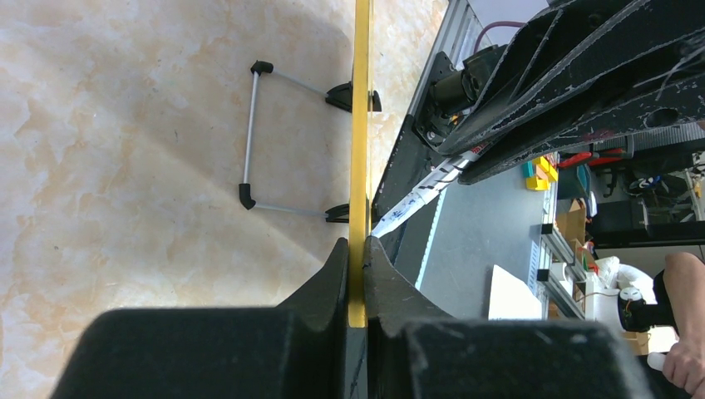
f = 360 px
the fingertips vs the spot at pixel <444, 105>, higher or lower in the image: lower
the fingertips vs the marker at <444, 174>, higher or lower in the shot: lower
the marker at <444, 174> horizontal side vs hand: right
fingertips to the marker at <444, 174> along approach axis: 4 centimeters
